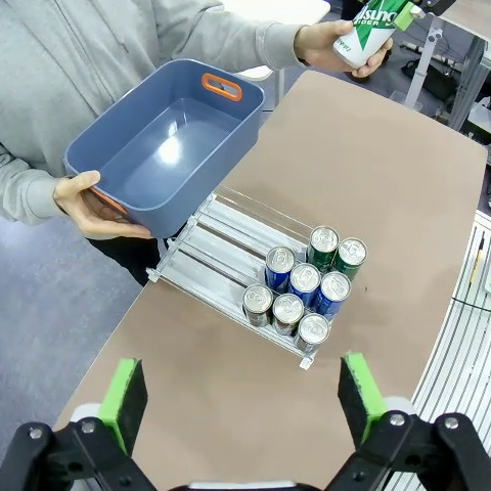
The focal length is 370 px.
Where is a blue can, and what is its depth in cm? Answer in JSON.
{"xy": [336, 283], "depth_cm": 59.6}
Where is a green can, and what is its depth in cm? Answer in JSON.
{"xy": [324, 239], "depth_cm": 63.2}
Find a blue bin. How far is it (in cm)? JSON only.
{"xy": [165, 145], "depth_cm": 61.4}
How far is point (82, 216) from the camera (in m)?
0.500
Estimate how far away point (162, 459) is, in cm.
61.7
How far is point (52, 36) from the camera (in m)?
0.452
